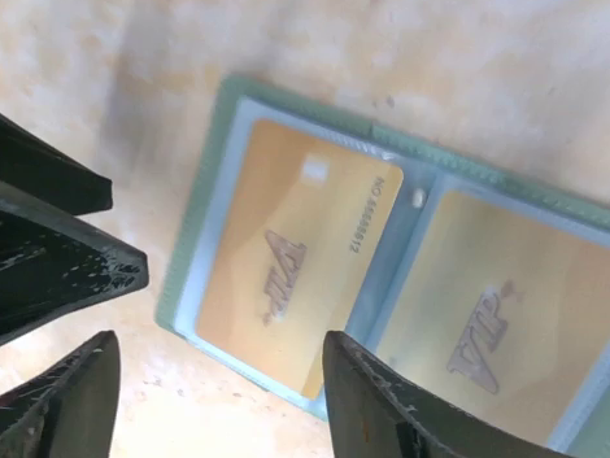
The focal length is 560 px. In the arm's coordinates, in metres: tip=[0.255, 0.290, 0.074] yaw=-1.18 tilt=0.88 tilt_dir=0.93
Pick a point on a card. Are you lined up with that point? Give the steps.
Card: at (314, 196)
Going straight down, the gripper lands at: (304, 306)
Offset right in the picture ≈ 0.003 m
Offset up in the picture ≈ 0.038 m
Picture right, in the arm's axes = (cos(yaw), sin(yaw)) = (cos(-1.18), sin(-1.18)) = (0.381, -0.925)
Picture up, in the arm's axes = (-sin(yaw), cos(yaw)) = (0.925, 0.381)
Move = offset right * picture right + offset up * picture up = 0.003 * (0.381, -0.925) + 0.038 * (0.925, 0.381) = (0.036, 0.012) m
New position = tip + move = (0.255, 0.290) + (0.036, 0.012) = (0.291, 0.302) m
Length of the move = sqrt(0.036^2 + 0.012^2) = 0.038 m
Lined up (within 0.02 m)? 0.038 >= 0.02, so no
